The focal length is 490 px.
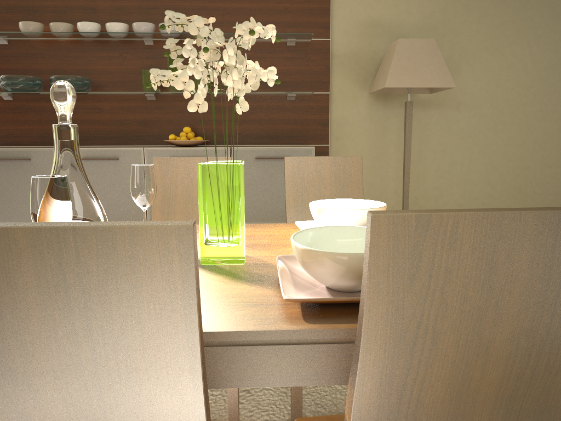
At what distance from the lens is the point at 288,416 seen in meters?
1.94

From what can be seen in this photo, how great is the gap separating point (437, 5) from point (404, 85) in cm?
96

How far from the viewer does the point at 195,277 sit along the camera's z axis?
49 centimetres

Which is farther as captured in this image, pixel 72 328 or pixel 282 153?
pixel 282 153

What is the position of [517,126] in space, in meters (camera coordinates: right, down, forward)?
(1.94, -0.68, 3.97)

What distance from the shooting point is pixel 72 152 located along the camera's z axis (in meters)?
1.04

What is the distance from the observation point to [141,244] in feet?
1.56

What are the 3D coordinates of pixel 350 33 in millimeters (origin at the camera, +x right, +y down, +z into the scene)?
(546, -1381, 3798)

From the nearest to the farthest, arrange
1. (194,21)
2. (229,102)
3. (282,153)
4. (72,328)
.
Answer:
(72,328), (194,21), (282,153), (229,102)

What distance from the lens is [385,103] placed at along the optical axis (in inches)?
153

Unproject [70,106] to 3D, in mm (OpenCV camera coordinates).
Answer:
(-445, -221, 1033)

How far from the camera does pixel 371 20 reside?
3.79 metres

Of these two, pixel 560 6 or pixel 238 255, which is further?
pixel 560 6

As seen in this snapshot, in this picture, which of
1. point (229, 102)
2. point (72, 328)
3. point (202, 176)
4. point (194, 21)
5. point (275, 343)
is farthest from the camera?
point (229, 102)

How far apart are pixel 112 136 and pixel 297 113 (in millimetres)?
1452

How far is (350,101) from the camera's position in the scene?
3.88 m

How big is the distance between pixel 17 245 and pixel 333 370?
537 millimetres

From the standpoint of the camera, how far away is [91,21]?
3654mm

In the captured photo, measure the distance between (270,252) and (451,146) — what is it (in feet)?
10.1

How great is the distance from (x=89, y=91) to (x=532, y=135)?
11.4 feet

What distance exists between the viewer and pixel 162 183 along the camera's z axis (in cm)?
213

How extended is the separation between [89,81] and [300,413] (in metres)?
2.84

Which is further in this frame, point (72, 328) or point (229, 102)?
point (229, 102)
